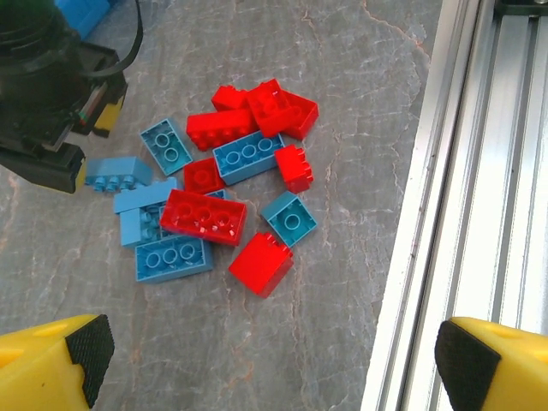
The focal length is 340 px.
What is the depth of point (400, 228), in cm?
27.8
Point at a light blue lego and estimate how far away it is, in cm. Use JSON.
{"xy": [246, 157], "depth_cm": 30.6}
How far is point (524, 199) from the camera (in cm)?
26.3
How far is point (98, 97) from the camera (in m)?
0.259
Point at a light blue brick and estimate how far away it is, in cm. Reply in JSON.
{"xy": [139, 197], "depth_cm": 30.4}
